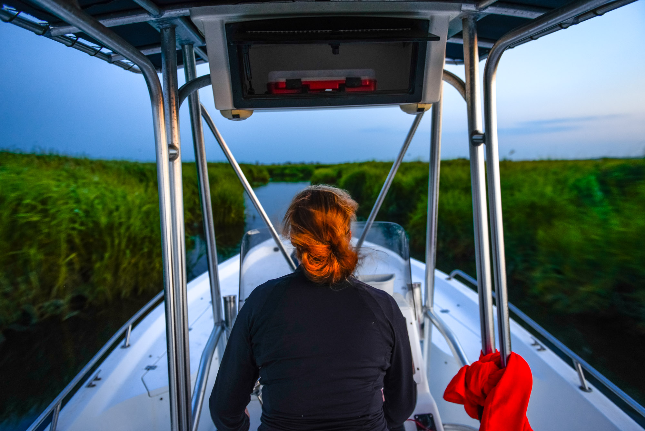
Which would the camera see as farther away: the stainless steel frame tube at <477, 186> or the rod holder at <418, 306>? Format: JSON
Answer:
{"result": "rod holder"}
